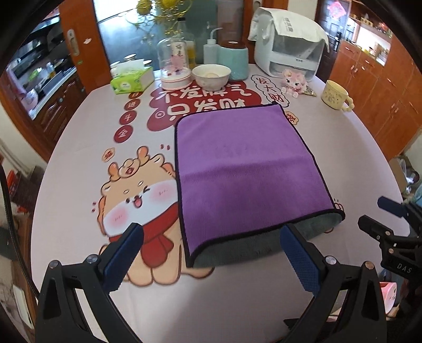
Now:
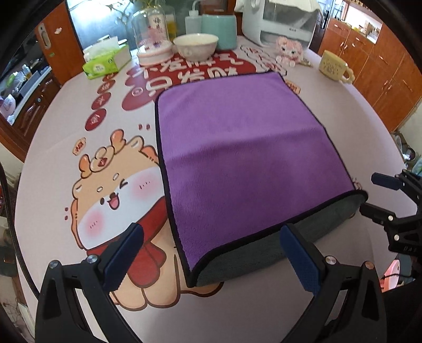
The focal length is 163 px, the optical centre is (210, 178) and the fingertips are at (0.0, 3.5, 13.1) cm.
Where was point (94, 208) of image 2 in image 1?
[120, 205]
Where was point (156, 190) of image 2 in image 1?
[172, 196]
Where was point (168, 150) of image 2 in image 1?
[183, 168]
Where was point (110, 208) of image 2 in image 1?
[134, 206]
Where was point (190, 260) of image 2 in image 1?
[191, 248]
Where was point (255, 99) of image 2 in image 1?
[256, 130]
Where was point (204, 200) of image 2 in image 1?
[206, 207]
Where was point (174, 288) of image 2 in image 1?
[176, 270]
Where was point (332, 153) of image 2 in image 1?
[316, 178]
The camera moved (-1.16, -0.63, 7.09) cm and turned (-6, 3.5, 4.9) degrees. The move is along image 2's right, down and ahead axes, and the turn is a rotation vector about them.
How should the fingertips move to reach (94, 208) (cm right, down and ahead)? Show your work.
Same point in image 1: (120, 205)
Lens distortion: too large to triangulate
Estimated depth ≈ 18.5 cm
Right of the camera ≈ -16.4 cm
Down from the camera ≈ 4.2 cm
Offset = (right, down, depth) − fingertips = (-16.4, 4.2, 18.5) − (0.0, 3.5, 13.1) = (-16.4, 0.7, 5.4) cm
Would closing now pinch that exact spot? no
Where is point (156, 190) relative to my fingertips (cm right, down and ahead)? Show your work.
Same point in image 1: (172, 196)
Lens distortion: small
With the camera's turn undone = (172, 196) rotated by (6, -3.5, -4.9) degrees = (163, 183)
Parallax in x = 163 − 156 = 7 px, too small to triangulate
Estimated depth ≈ 19.8 cm
Right of the camera ≈ -6.8 cm
Down from the camera ≈ 1.4 cm
Offset = (right, down, depth) − fingertips = (-6.8, 1.4, 19.8) − (0.0, 3.5, 13.1) = (-6.8, -2.1, 6.7) cm
Would closing now pinch that exact spot? no
